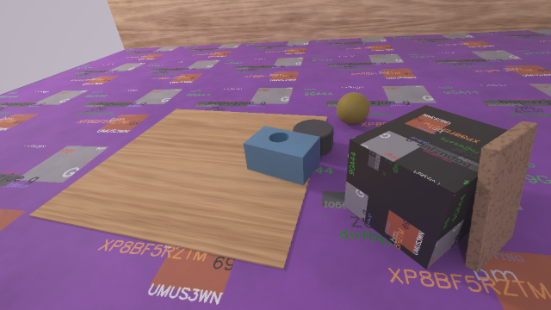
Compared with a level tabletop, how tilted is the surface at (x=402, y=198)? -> approx. 90°
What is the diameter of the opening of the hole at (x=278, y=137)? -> approx. 2.2 cm
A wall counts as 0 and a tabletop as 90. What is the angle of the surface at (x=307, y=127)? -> approx. 90°
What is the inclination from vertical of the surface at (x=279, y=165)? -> approx. 0°
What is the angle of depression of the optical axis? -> approx. 33°
